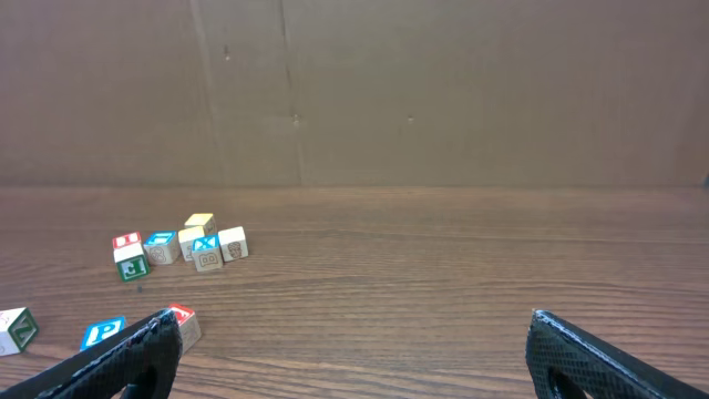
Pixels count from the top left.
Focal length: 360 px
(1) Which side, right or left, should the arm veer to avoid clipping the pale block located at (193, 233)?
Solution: right
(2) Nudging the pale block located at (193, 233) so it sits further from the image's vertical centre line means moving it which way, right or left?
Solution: left
